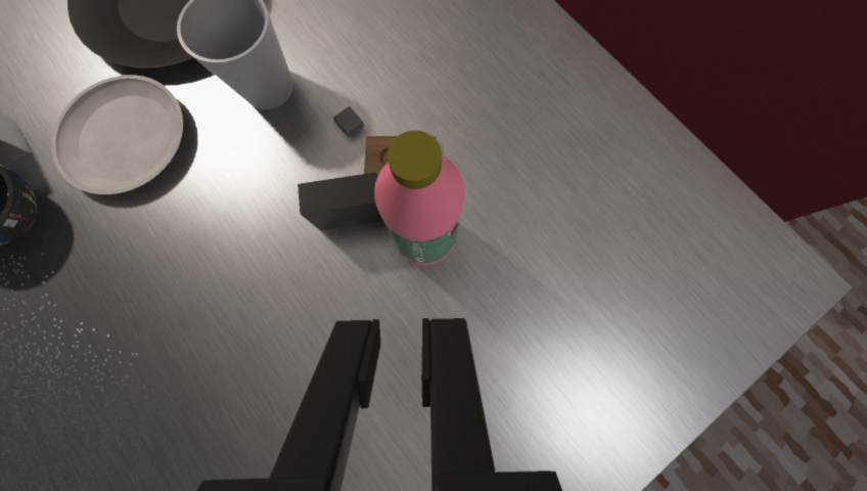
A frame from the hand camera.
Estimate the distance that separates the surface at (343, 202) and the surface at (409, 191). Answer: 13 centimetres
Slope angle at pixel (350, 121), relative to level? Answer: 1°
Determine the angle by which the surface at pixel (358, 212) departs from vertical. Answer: 0°
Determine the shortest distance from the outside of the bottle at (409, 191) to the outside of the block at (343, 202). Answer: 1 centimetre
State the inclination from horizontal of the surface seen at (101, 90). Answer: 39°
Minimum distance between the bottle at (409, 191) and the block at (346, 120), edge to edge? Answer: 11 centimetres
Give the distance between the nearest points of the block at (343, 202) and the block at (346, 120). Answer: 7 centimetres
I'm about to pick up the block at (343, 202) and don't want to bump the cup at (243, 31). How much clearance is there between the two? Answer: 12 centimetres
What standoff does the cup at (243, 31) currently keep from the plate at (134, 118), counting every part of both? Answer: 6 centimetres
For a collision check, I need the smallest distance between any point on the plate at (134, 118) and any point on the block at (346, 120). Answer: 16 centimetres
